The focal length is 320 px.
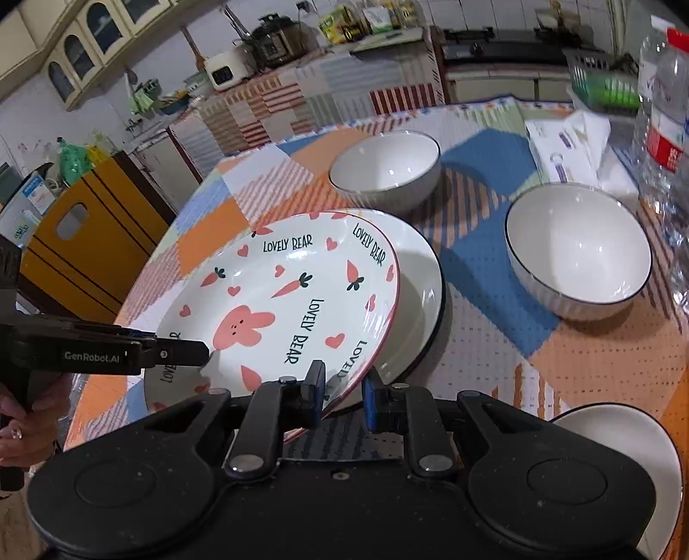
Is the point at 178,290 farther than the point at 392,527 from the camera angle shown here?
Yes

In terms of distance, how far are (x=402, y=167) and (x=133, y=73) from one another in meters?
2.288

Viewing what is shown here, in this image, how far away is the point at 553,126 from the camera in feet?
0.855

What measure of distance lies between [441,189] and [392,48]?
96.7 centimetres

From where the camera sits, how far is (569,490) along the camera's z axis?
4.0 centimetres

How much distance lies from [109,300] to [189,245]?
31.7 cm

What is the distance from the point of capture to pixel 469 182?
333 millimetres

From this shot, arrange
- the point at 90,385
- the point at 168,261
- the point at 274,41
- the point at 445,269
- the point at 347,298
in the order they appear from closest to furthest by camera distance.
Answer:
the point at 347,298 < the point at 445,269 < the point at 90,385 < the point at 168,261 < the point at 274,41

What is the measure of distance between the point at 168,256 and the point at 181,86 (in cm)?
180.2

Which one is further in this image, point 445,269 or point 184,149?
point 184,149

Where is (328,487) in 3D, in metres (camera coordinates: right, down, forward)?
(-0.002, 0.035, 0.052)

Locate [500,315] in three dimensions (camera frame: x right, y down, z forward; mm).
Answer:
(127, 14, 232)

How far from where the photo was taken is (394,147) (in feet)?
1.133

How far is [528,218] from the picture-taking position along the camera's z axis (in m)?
0.219

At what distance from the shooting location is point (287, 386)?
0.100m

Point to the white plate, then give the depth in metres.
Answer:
[424, 275], 0.225 metres

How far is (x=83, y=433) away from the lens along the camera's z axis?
32.0cm

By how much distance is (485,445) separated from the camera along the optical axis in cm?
6.2
